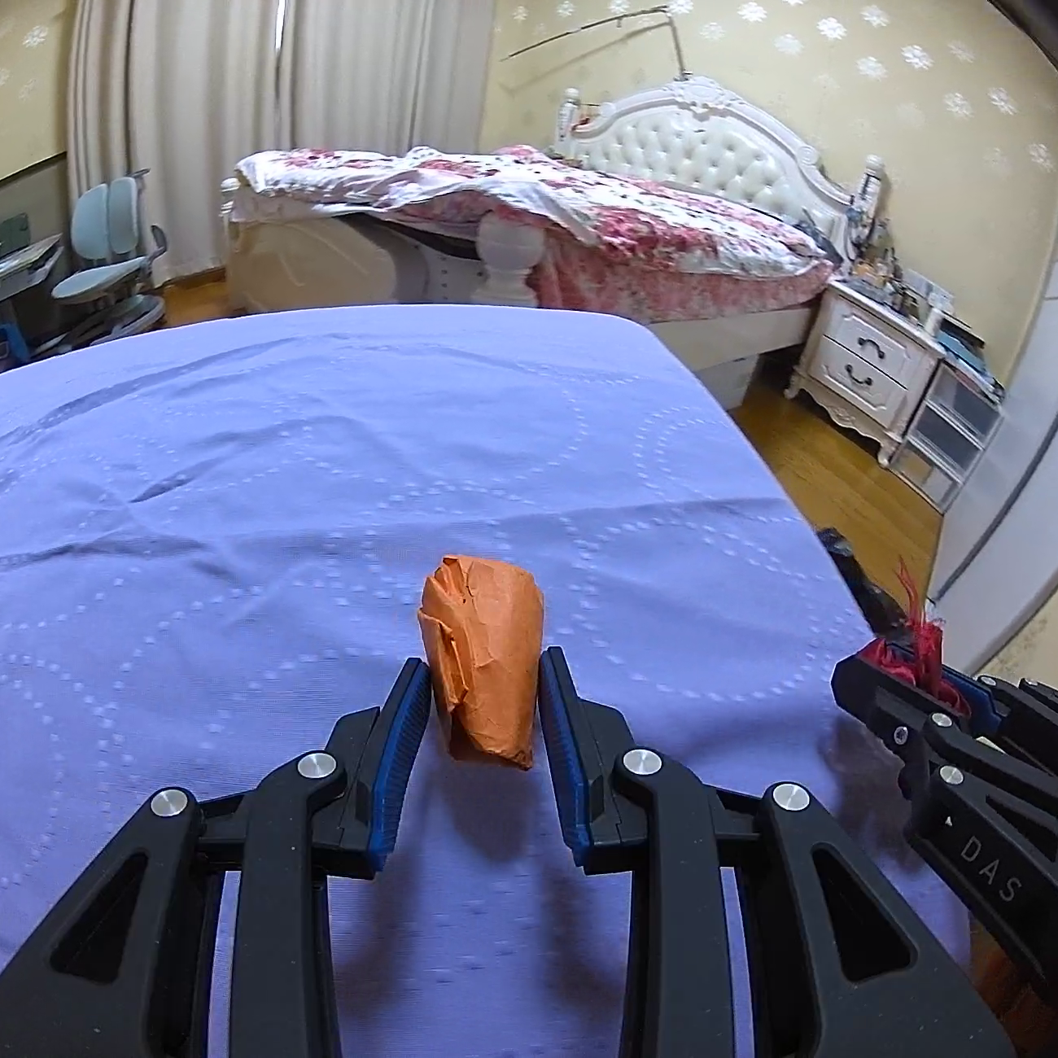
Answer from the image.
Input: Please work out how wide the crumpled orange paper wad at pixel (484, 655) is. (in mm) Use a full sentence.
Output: A gripper closing on the crumpled orange paper wad at pixel (484, 655) needs an opening of about 26 mm.
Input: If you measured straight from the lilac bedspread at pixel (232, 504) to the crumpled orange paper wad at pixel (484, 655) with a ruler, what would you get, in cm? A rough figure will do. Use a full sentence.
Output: The vector from the lilac bedspread at pixel (232, 504) to the crumpled orange paper wad at pixel (484, 655) has a length of 15 cm.
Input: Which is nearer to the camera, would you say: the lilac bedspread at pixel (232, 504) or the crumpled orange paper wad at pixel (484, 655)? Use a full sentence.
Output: Between the lilac bedspread at pixel (232, 504) and the crumpled orange paper wad at pixel (484, 655), the lens is nearest to the crumpled orange paper wad.
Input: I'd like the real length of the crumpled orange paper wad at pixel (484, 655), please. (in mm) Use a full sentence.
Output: Tip to tip, the crumpled orange paper wad at pixel (484, 655) measures about 50 mm.
